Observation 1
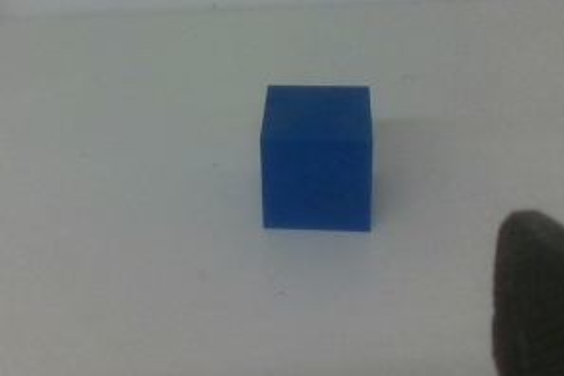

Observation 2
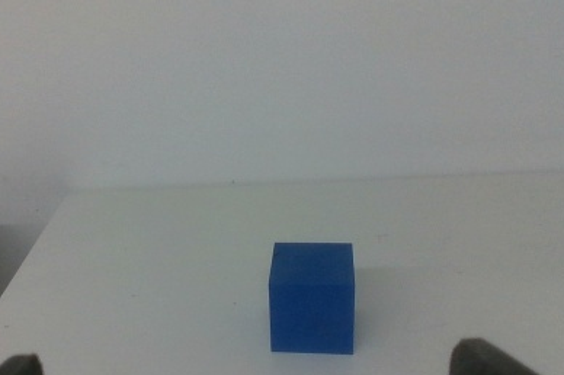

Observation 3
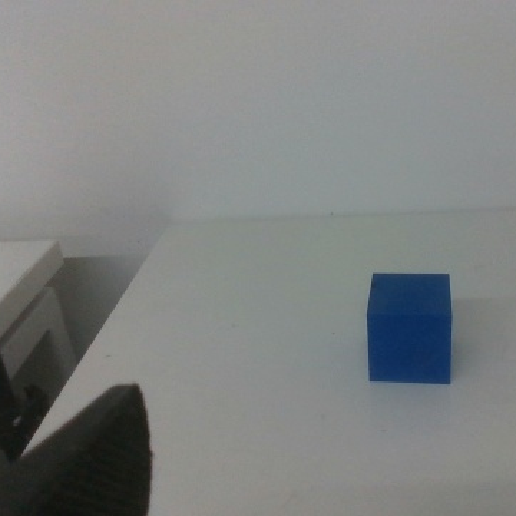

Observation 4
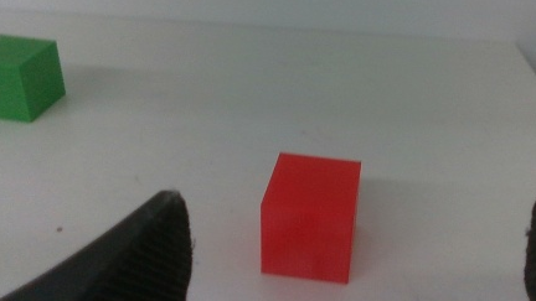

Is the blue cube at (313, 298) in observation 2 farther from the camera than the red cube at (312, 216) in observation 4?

yes

